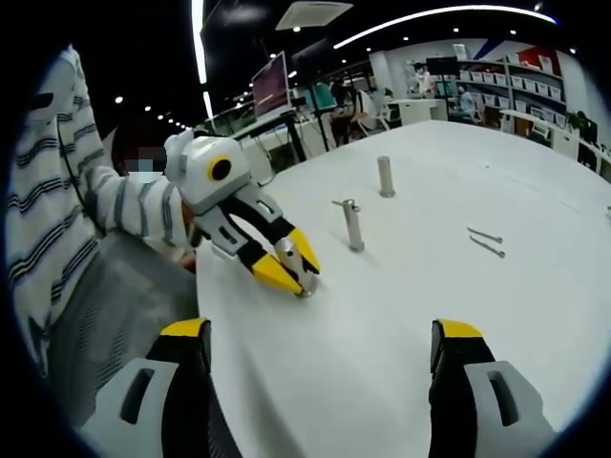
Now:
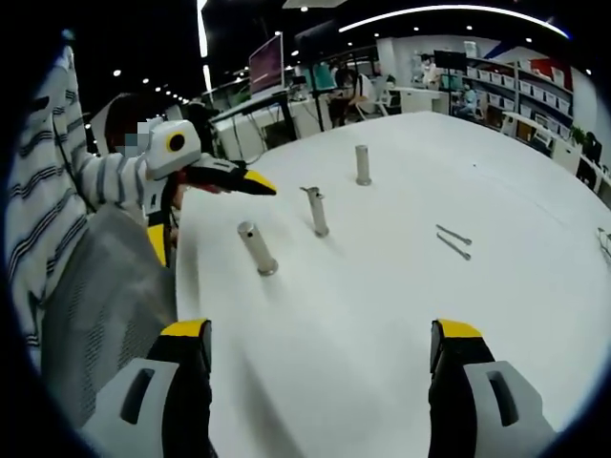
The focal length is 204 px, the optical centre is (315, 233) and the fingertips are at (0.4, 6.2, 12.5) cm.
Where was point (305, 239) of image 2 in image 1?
[341, 256]
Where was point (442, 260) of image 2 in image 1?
[479, 262]
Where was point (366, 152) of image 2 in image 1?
[388, 163]
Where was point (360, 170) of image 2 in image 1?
[383, 182]
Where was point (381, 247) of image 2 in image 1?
[419, 256]
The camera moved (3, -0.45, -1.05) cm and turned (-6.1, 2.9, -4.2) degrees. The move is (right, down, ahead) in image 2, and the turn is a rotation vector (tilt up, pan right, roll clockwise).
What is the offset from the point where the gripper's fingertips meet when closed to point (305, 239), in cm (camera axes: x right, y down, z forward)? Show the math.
Match in image 1: (341, 256)
Lens distortion: small
Without the rotation = (341, 256) rotated by (6.1, -2.9, 4.2) degrees = (329, 236)
Parallax in x = 329 - 305 = 24 px
Pixels from centre = 329 - 315 = 14 px
Depth = (focal length * move right - pixels from centre * move ahead) / parallax = (204 * 3 - 14 * (-1.05)) / 24 = (612 - (-14.7)) / 24 = 626.7 / 24 = 26.1 cm
Right of the camera = (x - centre x) * depth / focal length = (305 - 315) * 26.1 / 204 = -1.3 cm
Down from the camera = (y - centre y) * depth / focal length = (239 - 233) * 26.1 / 204 = 0.8 cm
From the fingertips = (right, down, depth) - fingertips = (-1.3, 0.8, 26.1) - (0.4, 6.2, 12.5) = (-1.7, -5.4, 13.6) cm
Would closing now pinch that exact spot? no
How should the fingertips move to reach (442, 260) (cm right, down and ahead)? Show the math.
Match in image 1: (479, 262)
Lens distortion: too large to triangulate
Depth: about 18.6 cm
Right of the camera: about 13.6 cm
Down from the camera: about 2.9 cm
From the fingertips = (right, down, depth) - fingertips = (13.6, 2.9, 18.6) - (0.4, 6.2, 12.5) = (13.2, -3.3, 6.1) cm
Would closing now pinch that exact spot? no
